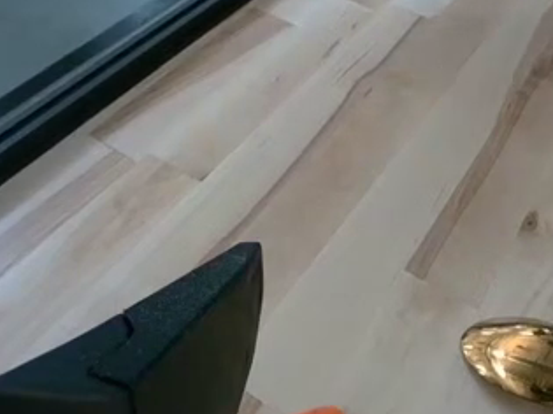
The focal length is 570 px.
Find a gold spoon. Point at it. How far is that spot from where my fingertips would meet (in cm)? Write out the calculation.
Where the fingertips would meet: at (416, 265), depth ≈ 11.0 cm
Gold spoon: at (520, 351), depth ≈ 27.2 cm
Forward = object depth − fingertip depth = 27.2 − 11.0 = 16.2 cm
Right of the fingertips ≈ 6.5 cm
Down from the fingertips ≈ 7.0 cm
Distance = √(forward² + right² + down²) = √(16.2² + 6.5² + 7.0²) = 18.8 cm
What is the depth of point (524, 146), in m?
0.375
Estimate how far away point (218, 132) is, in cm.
37.3
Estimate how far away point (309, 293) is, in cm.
29.8
